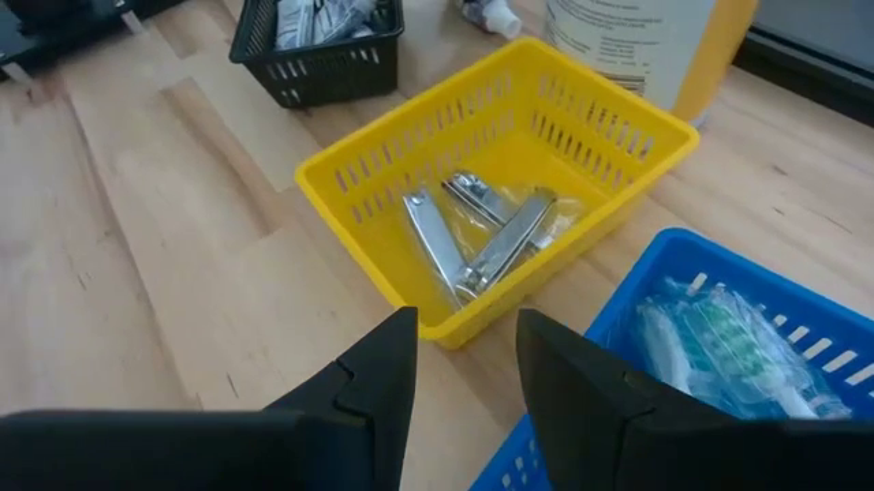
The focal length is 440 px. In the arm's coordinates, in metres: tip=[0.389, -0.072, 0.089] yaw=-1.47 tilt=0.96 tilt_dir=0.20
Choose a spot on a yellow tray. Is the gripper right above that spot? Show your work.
Yellow tray: pixel (526, 122)
Where the gripper would land: (491, 421)
Offset right in the image ≈ 0.035 m
Offset up in the image ≈ 0.173 m
Image right, in the arm's axes = (cos(yaw), sin(yaw)) = (cos(-1.47), sin(-1.47)) = (0.101, -0.995)
Image up, in the arm's axes = (-sin(yaw), cos(yaw)) = (0.995, 0.101)
Move = offset right * image right + offset up * image up = 0.035 * (0.101, -0.995) + 0.173 * (0.995, 0.101) = (0.176, -0.017) m
New position = tip + move = (0.389, -0.072) + (0.176, -0.017) = (0.565, -0.089) m
Distance to move = sqrt(0.176^2 + (-0.017)^2) = 0.177 m
Lined up (within 0.02 m)? 0.177 >= 0.02, so no
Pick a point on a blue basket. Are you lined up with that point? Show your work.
Blue basket: pixel (829, 333)
Where the gripper would land: (491, 421)
Offset right in the image ≈ 0.117 m
Offset up in the image ≈ 0.014 m
Image right, in the arm's axes = (cos(yaw), sin(yaw)) = (cos(-1.47), sin(-1.47)) = (0.101, -0.995)
Image up, in the arm's axes = (-sin(yaw), cos(yaw)) = (0.995, 0.101)
Move = offset right * image right + offset up * image up = 0.117 * (0.101, -0.995) + 0.014 * (0.995, 0.101) = (0.026, -0.115) m
New position = tip + move = (0.389, -0.072) + (0.026, -0.115) = (0.415, -0.187) m
Distance to move = sqrt(0.026^2 + (-0.115)^2) = 0.118 m
Lined up (within 0.02 m)? 0.118 >= 0.02, so no
